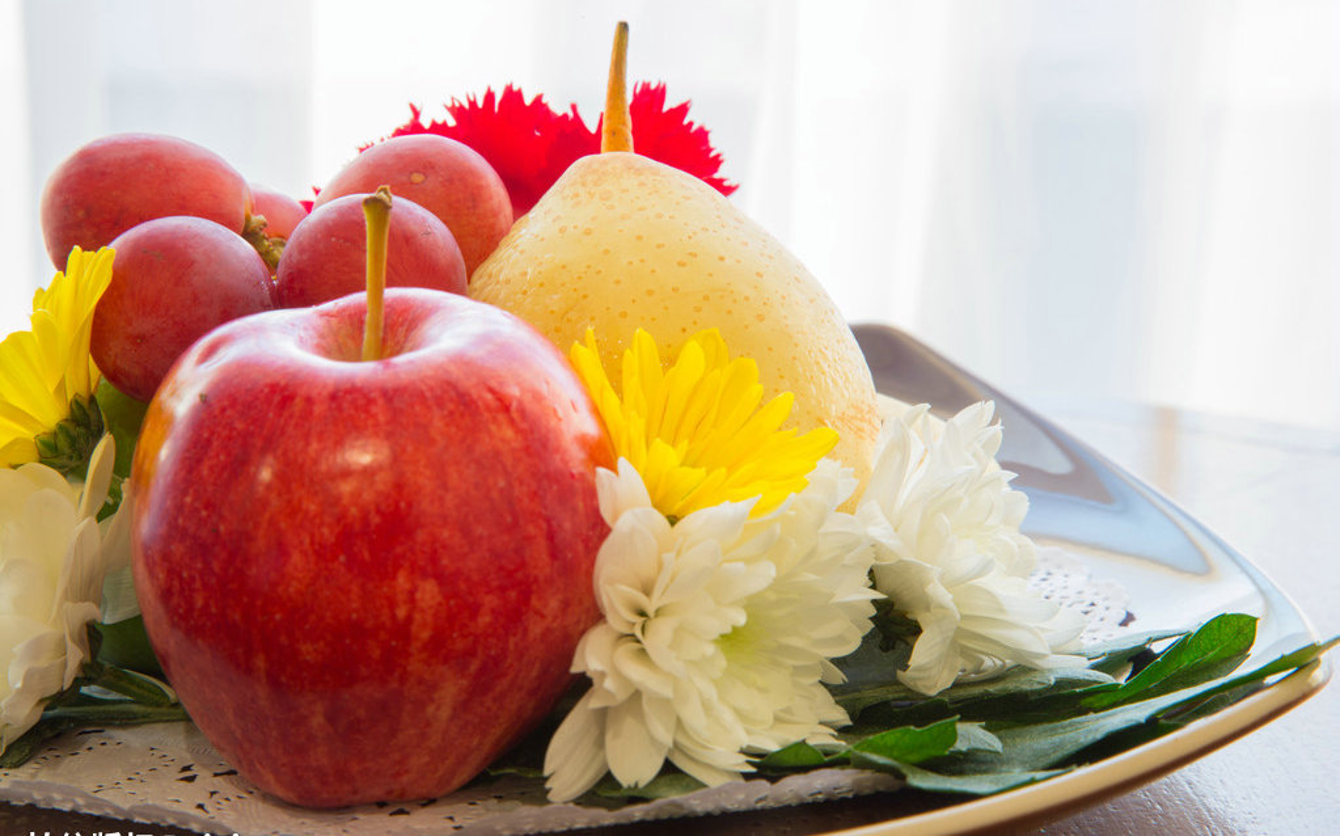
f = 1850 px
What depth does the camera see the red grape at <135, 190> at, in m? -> 0.332 m
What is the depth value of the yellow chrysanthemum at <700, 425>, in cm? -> 29.5 cm
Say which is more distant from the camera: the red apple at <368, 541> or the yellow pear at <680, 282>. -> The yellow pear
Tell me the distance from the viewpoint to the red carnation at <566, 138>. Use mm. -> 396 mm
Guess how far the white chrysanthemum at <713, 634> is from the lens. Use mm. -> 275 mm
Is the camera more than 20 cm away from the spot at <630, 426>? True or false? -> True
